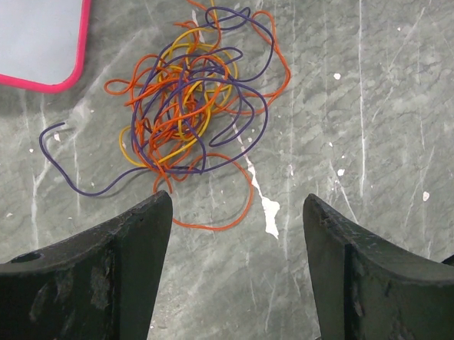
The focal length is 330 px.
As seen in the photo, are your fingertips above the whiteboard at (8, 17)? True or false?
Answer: False.
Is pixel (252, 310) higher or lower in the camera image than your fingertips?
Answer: Lower.
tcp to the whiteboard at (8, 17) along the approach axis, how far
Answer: About 4.5 in.
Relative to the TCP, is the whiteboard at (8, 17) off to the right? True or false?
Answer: False.
